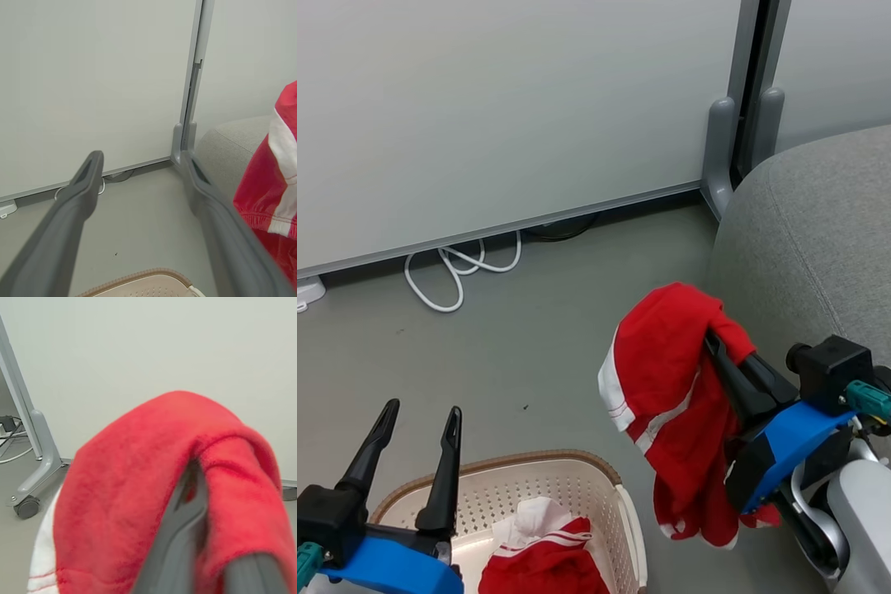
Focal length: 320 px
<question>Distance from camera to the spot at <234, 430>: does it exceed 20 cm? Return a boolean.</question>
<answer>False</answer>
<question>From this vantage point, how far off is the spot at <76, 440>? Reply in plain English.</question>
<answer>Along the camera's viewing axis, the spot at <76, 440> is 96.8 cm out.</answer>
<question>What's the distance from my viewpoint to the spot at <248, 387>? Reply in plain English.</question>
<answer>Seen from the camera, the spot at <248, 387> lies at a depth of 66.4 cm.</answer>
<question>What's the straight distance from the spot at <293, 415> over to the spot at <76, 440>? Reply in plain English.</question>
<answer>The distance separating the spot at <293, 415> and the spot at <76, 440> is roughly 61.4 cm.</answer>
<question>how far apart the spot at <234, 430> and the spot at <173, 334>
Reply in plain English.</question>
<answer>The distance separating the spot at <234, 430> and the spot at <173, 334> is roughly 63.8 cm.</answer>
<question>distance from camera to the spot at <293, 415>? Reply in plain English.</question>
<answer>The photo places the spot at <293, 415> at a depth of 65.3 cm.</answer>
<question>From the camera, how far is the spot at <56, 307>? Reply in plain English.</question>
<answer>From where the picture was taken, the spot at <56, 307> is about 75.8 cm away.</answer>
